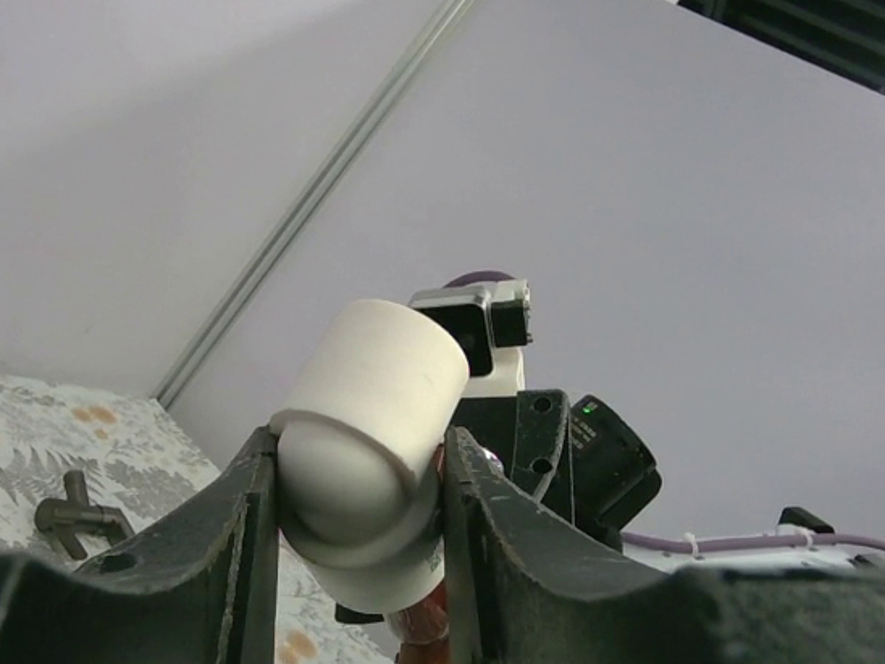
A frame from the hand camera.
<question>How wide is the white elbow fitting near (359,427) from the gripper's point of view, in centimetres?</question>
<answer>Approx. 3.1 cm</answer>
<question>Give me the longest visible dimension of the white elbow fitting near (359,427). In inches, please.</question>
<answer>Approx. 2.7 in</answer>
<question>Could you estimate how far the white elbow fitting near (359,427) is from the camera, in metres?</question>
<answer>Approx. 0.124 m</answer>
